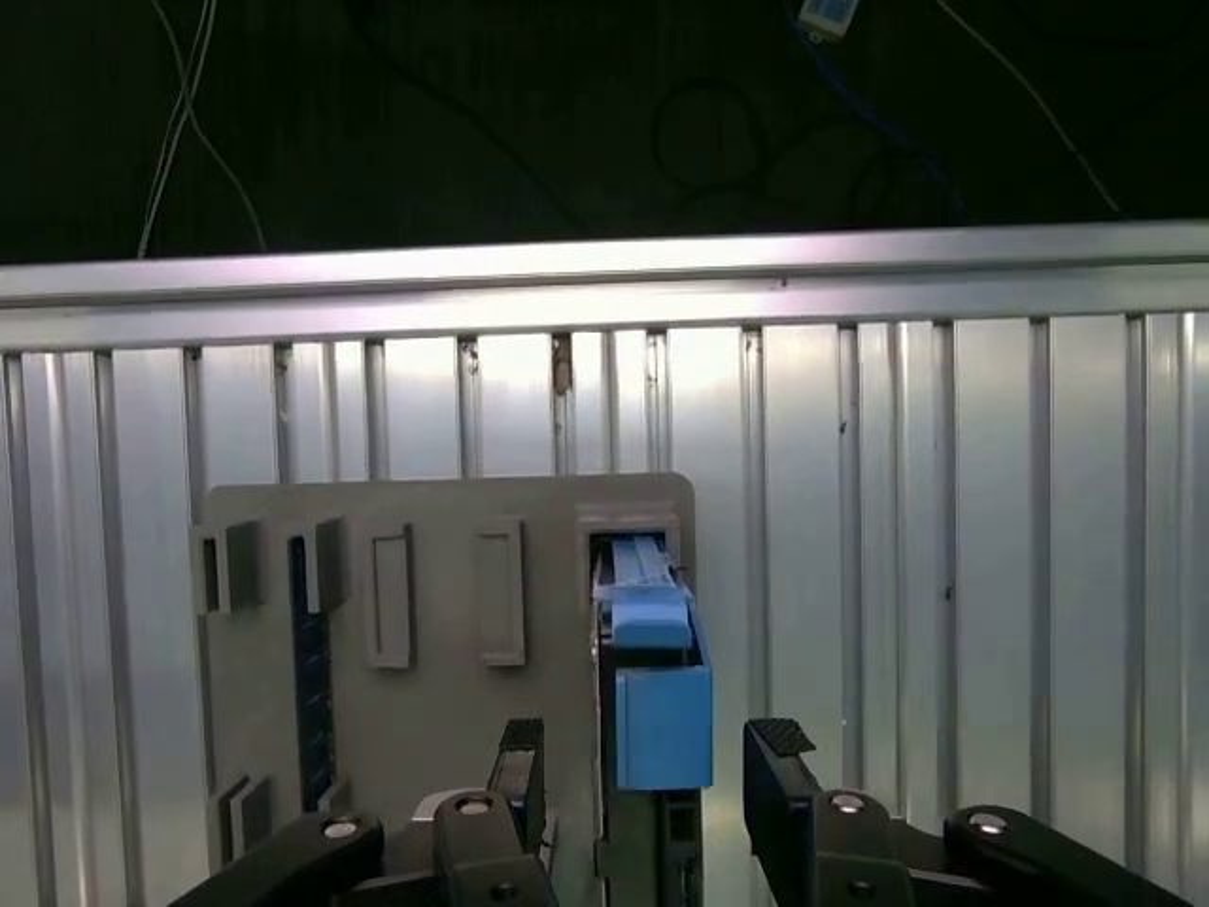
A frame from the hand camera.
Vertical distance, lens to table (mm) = 318
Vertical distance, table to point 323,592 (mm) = 28
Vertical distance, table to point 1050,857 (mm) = 218
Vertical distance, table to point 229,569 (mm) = 30
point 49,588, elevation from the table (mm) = 0
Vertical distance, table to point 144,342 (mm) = 0
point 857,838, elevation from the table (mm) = 214
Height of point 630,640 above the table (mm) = 165
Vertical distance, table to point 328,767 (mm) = 16
